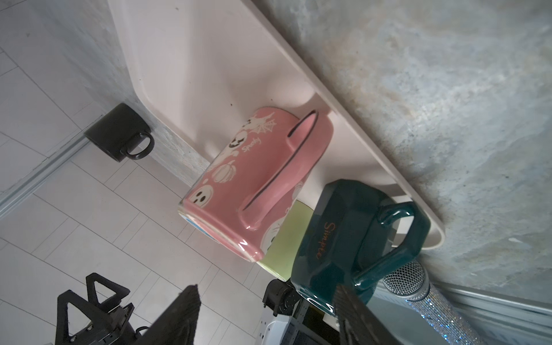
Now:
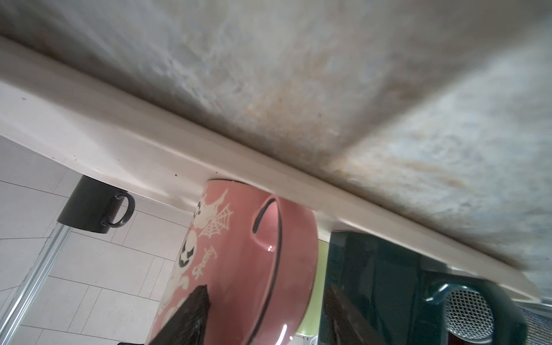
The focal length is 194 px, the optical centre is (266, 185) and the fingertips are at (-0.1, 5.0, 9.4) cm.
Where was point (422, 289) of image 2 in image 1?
[378, 216]
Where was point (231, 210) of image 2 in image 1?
[275, 122]
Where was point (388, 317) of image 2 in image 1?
[355, 225]
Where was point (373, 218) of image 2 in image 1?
[364, 149]
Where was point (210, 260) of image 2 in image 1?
[256, 144]
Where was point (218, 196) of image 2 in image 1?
[267, 114]
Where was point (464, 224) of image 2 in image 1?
[410, 160]
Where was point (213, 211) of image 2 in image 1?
[262, 121]
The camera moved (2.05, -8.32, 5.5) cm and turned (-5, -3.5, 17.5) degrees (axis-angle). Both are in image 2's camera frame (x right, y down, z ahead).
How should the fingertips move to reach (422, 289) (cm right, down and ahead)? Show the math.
Match in image 1: (378, 216)
Lens distortion: small
With the camera's turn undone = (378, 216) rotated by (5, 3.5, -17.5) degrees = (396, 162)
Parallax in y = 162 − 289 = -127 px
Pixels from centre = 162 − 185 = -23 px
Depth = (focal length × move down − pixels from centre × move ahead) / parallax = (194 × (-8.32) − (-23) × 5.5) / (-127) = (-1614.08 − (-126.5)) / (-127) = -1487.58 / (-127) = 11.7 cm
Right of the camera ≈ 9.5 cm
Down from the camera ≈ 5.8 cm
From the fingertips = (right, down, depth) − fingertips = (9.5, 5.8, 11.7) − (-0.1, 5.0, 9.4) = (9.6, 0.8, 2.3) cm
Between the fingers? no
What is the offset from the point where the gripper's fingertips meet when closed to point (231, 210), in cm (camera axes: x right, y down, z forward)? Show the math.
Match in image 1: (275, 122)
Lens distortion: small
With the camera's turn undone = (275, 122) rotated by (5, 3.5, -17.5) degrees = (265, 101)
Parallax in y = 101 − 210 = -109 px
Pixels from centre = 101 − 185 = -84 px
Depth = (focal length × move down − pixels from centre × move ahead) / parallax = (194 × (-8.32) − (-84) × 5.5) / (-109) = (-1614.08 − (-462)) / (-109) = -1152.08 / (-109) = 10.6 cm
Right of the camera = (x − centre x) × depth / focal length = (231 − 266) × 10.6 / 194 = -1.9 cm
Down from the camera = (y − centre y) × depth / focal length = (210 − 185) × 10.6 / 194 = 1.4 cm
From the fingertips = (right, down, depth) − fingertips = (-1.9, 1.4, 10.6) − (-0.1, 5.0, 9.4) = (-1.8, -3.6, 1.2) cm
Between the fingers? no
